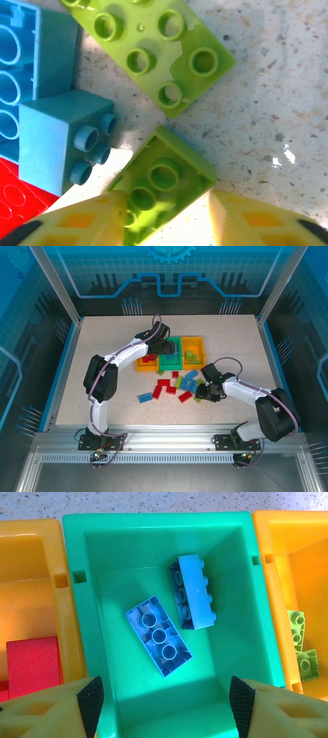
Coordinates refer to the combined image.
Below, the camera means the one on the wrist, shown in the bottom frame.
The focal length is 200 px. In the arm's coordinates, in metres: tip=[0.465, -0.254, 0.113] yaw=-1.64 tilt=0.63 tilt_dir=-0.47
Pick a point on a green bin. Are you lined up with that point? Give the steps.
Green bin: at (92, 621)
Where the gripper would land if lowered straight down: (139, 662)
Gap right in the image ≈ -0.035 m
Gap up in the image ≈ 0.032 m
Image right, in the arm's axes = (cos(yaw), sin(yaw)) = (cos(-1.64), sin(-1.64)) = (-0.069, -0.998)
Image up, in the arm's axes = (-sin(yaw), cos(yaw)) = (0.998, -0.069)
Move = gap right × image right + gap up × image up = -0.035 × (-0.069, -0.998) + 0.032 × (0.998, -0.069) = (0.034, 0.033) m
Target = tip + move = (0.465, -0.254) + (0.034, 0.033) = (0.499, -0.221) m
Length of the move = √(0.034² + 0.033²) = 0.047 m
Lined up (within 0.02 m)? 0.047 ≥ 0.02, so no
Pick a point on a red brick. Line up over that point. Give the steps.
Red brick: at (33, 663)
Where the gripper would land if lowered straight down: (139, 662)
Gap right in the image ≈ -0.077 m
Gap up in the image ≈ 0.004 m
Image right, in the arm's axes = (cos(yaw), sin(yaw)) = (cos(-1.64), sin(-1.64)) = (-0.069, -0.998)
Image up, in the arm's axes = (-sin(yaw), cos(yaw)) = (0.998, -0.069)
Move = gap right × image right + gap up × image up = -0.077 × (-0.069, -0.998) + 0.004 × (0.998, -0.069) = (0.009, 0.077) m
Target = tip + move = (0.465, -0.254) + (0.009, 0.077) = (0.474, -0.177) m
Length of the move = √(0.009² + 0.077²) = 0.078 m
Lined up before moving (within 0.02 m)? 0.078 ≥ 0.02, so no
